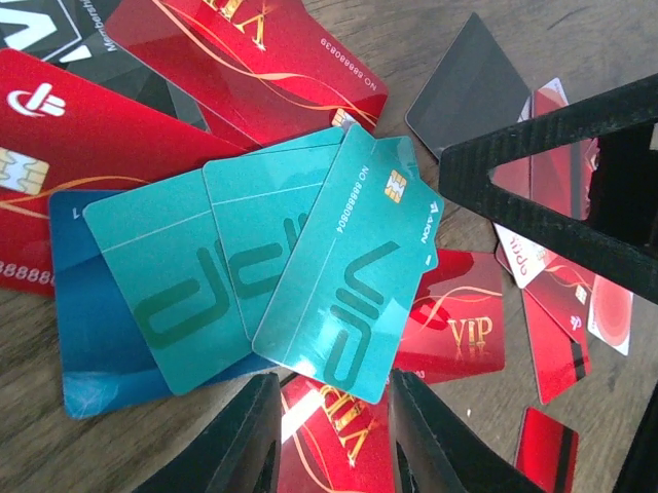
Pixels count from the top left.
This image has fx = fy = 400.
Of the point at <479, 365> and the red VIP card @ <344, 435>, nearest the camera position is the red VIP card @ <344, 435>.
